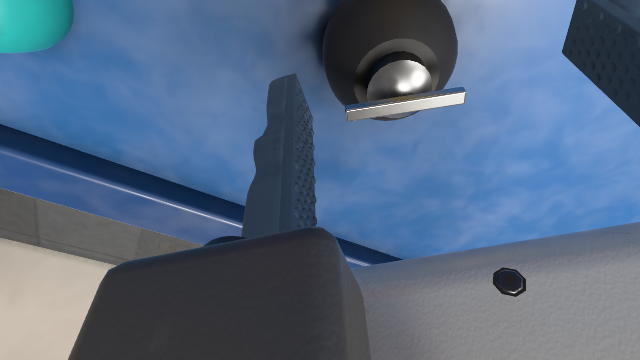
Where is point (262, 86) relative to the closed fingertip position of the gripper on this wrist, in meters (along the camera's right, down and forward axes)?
(-0.032, -0.027, 0.084)

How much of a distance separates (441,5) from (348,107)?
73mm

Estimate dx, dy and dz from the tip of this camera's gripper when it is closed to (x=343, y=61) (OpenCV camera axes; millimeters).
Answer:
(18, -27, 37)

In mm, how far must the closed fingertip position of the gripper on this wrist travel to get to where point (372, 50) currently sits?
50

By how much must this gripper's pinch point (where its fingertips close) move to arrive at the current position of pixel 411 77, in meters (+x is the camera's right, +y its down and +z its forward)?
(0.048, -0.014, 0.021)

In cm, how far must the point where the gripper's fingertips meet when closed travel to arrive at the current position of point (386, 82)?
4.5

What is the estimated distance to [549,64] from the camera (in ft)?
0.674

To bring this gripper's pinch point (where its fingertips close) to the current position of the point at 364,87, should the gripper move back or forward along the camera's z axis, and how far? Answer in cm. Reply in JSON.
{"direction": "forward", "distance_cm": 4.1}

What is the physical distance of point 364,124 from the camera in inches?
9.36

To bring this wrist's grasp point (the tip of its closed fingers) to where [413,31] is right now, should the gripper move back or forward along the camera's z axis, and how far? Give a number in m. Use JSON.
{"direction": "forward", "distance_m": 0.023}

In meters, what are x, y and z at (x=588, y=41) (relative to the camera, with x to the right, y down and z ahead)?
(0.087, -0.045, 0.106)

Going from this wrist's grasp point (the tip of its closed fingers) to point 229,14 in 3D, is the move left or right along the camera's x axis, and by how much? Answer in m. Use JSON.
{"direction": "left", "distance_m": 0.046}

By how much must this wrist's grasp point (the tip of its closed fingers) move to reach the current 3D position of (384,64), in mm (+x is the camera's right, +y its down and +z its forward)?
(36, -20, 23)

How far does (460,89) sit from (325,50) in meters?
0.077

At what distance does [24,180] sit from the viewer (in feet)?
0.814

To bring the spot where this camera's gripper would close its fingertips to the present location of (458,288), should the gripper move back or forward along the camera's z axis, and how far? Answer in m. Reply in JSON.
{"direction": "back", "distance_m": 0.084}

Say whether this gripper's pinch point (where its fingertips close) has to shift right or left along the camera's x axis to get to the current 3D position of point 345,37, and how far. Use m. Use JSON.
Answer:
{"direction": "right", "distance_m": 0.018}

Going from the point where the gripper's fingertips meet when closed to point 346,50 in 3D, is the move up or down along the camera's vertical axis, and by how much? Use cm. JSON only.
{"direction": "up", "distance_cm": 3.1}

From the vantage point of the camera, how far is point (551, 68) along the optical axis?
0.207 m

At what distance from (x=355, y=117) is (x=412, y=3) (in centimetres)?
6.1
